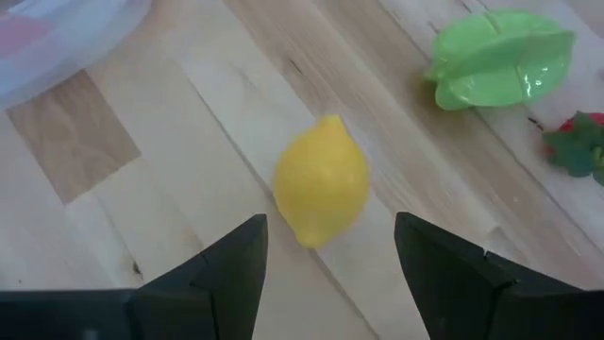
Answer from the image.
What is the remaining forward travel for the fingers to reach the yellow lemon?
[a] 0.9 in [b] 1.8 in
a
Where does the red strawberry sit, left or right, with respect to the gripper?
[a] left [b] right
b
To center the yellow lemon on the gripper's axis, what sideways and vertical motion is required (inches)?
left by 0.1 in, then up by 0.3 in
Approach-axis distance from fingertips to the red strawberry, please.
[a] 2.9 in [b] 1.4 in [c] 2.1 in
c
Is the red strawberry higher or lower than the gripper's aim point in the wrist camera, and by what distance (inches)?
up by 0.6 in
